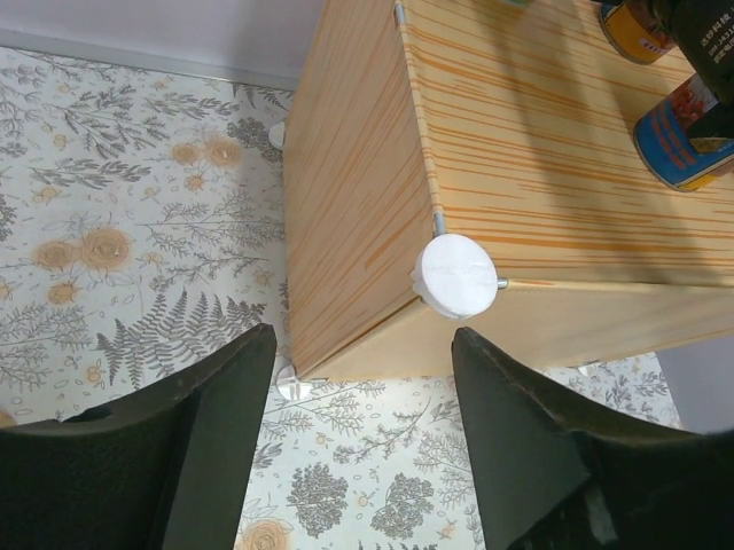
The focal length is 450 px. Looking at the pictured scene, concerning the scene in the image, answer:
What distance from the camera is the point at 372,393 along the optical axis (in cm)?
48.0

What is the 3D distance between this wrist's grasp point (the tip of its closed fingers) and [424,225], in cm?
8.0

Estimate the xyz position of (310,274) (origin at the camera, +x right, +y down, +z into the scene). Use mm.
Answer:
(-53, -6, 402)

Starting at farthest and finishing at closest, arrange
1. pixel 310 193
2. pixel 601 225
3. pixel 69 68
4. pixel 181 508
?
pixel 69 68 > pixel 310 193 > pixel 601 225 > pixel 181 508

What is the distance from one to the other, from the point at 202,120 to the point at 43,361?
31.0 centimetres

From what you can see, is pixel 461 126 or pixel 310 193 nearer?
pixel 461 126

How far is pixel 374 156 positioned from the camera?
0.27 meters

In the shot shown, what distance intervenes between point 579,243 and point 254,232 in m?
0.35

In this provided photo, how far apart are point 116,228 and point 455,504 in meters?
0.45

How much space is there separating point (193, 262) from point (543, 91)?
1.172 ft

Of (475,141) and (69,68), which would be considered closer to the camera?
(475,141)

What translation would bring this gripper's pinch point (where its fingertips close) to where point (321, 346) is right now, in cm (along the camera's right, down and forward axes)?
(-3.5, 3.4, 21.1)

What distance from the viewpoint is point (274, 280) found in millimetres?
486

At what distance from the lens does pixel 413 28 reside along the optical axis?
245 millimetres

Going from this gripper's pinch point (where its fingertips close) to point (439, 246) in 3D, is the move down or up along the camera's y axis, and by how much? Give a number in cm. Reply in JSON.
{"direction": "up", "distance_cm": 3.3}

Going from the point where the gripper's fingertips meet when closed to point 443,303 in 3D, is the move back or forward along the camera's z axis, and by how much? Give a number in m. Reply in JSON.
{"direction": "forward", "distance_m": 0.025}

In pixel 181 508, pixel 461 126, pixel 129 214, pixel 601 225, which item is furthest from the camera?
pixel 129 214

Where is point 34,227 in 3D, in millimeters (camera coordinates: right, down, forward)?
(-315, -50, 414)

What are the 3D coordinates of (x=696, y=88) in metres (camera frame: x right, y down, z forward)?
(0.202, -0.119, 0.272)

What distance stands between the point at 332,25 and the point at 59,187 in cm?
30.8

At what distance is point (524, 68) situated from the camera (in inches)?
11.05

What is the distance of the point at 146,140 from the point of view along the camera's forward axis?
490 mm

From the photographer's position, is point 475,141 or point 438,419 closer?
point 475,141

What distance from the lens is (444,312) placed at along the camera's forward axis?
0.18 meters

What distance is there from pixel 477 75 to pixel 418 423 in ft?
1.18

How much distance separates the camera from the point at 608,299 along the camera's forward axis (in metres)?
0.24

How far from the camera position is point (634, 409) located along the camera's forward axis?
0.62 metres
